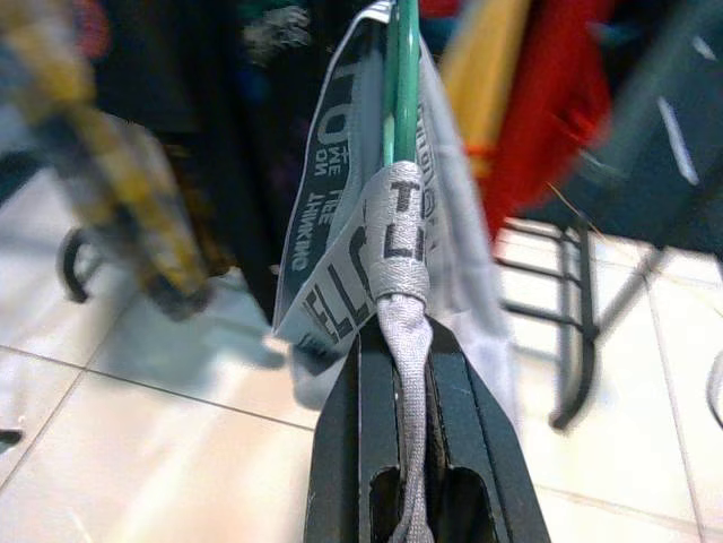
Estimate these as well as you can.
Order the spot at [113, 321] and the spot at [608, 517] by distance to the camera: which is closest? Return JSON.
Answer: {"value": "spot at [608, 517]"}
Checking: how far is the spot at [349, 456] from my camera right now in centimetres? Return JSON.
Answer: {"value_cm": 6.7}
I'm checking: the spot at [580, 371] further than 70cm from the camera? Return JSON.
Answer: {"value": true}
How far is the spot at [220, 393] from me, looking through this camera in centimetres? Return JSON.
Answer: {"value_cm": 87.8}
Guess how far the spot at [382, 407] is from the lens. [centimetres] Return JSON.
Answer: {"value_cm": 7.2}
